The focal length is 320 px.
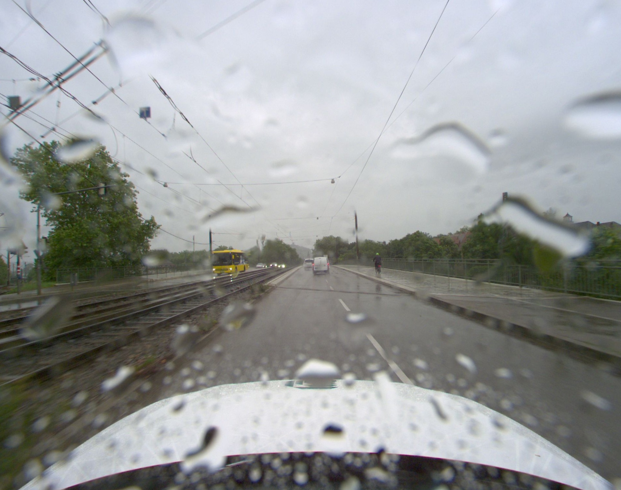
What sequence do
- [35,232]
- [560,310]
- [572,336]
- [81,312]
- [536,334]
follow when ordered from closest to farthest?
[572,336] → [536,334] → [560,310] → [81,312] → [35,232]

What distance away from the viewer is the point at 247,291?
16232mm

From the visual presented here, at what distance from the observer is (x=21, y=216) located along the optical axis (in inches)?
776

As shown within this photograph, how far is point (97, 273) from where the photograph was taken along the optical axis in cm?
3088

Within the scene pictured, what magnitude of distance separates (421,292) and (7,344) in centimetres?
1262

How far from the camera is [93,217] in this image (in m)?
29.0

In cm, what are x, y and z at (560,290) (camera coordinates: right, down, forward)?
(951, 173, 1211)

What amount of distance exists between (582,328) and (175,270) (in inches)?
1899

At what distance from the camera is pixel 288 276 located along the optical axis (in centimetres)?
2826

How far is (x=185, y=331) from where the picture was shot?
22.3ft

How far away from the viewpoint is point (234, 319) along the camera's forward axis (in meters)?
8.15

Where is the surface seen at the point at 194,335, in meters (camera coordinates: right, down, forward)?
(-2.32, 1.77, 6.14)

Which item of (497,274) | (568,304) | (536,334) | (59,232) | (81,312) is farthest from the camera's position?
(59,232)

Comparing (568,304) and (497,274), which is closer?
(568,304)

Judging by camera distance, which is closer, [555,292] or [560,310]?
[560,310]

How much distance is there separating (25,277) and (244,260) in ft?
92.8

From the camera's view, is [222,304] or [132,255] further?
[132,255]

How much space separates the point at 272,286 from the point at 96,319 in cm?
1008

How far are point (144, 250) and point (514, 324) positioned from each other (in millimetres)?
37298

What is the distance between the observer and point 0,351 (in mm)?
5553

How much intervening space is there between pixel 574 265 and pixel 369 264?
131 ft

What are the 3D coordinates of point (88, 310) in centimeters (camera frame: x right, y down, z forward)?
(-778, 228, 1079)

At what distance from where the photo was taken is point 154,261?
127 ft
